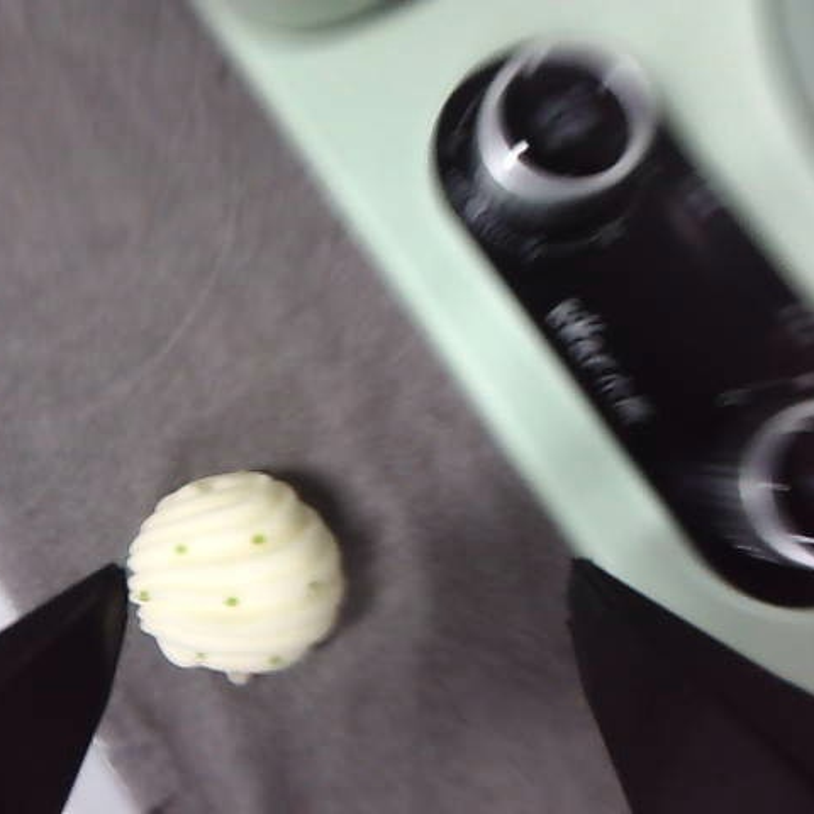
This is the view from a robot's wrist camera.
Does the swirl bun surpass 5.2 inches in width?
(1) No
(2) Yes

(1)

